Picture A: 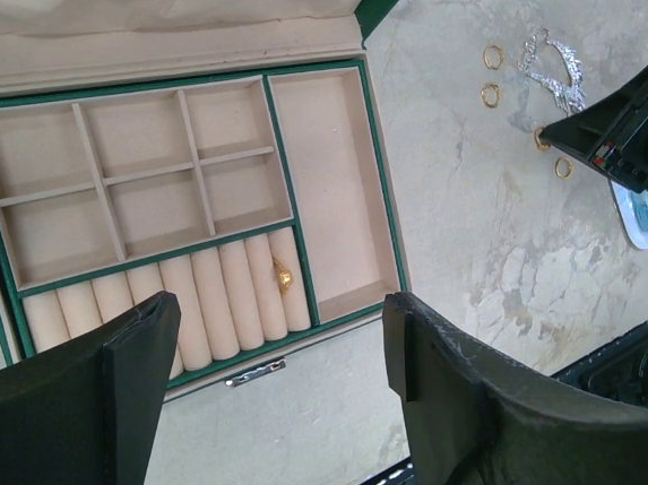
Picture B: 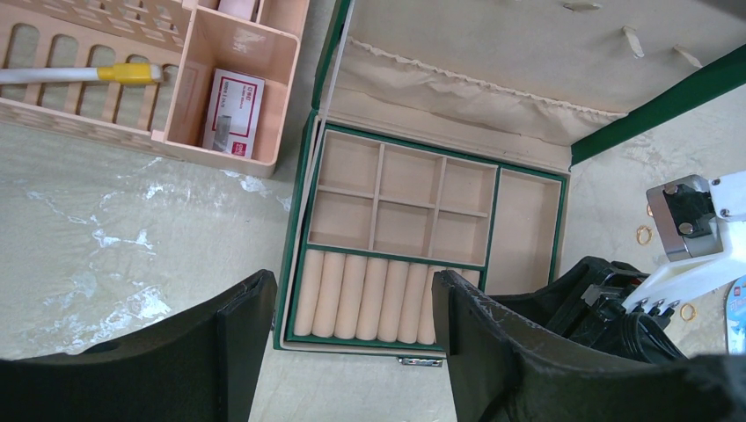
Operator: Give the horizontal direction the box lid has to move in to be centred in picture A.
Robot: Right.
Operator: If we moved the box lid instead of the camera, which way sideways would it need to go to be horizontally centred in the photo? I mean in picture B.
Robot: Left.
